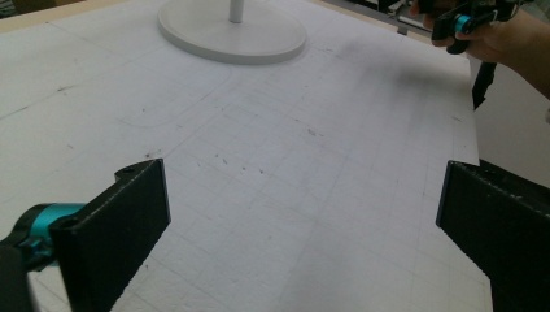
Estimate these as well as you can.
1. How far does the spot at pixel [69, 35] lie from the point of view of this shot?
321 millimetres, roughly.
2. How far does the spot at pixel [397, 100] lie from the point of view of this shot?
359 millimetres, roughly.
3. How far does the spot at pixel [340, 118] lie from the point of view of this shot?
307 millimetres, roughly.
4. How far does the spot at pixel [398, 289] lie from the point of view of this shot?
180 millimetres, roughly.
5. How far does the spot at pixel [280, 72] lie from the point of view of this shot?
355 millimetres, roughly.
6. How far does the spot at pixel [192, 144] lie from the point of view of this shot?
236 millimetres, roughly.
